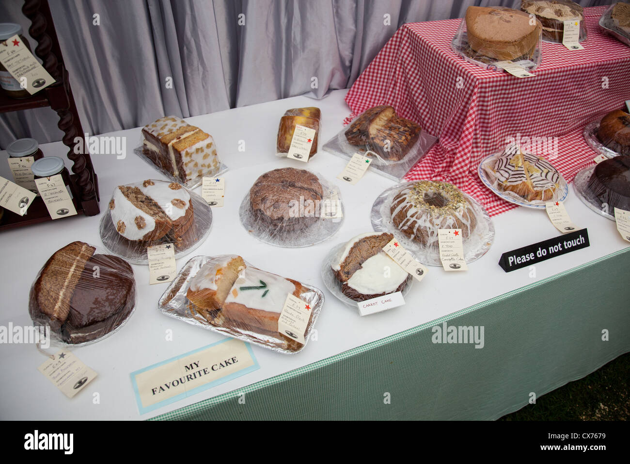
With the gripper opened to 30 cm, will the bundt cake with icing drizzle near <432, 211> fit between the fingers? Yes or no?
yes
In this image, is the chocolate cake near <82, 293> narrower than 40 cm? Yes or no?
yes
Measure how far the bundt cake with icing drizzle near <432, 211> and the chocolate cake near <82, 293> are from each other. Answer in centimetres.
roughly 77.7 cm
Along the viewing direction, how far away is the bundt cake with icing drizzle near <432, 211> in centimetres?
roughly 124.6 cm
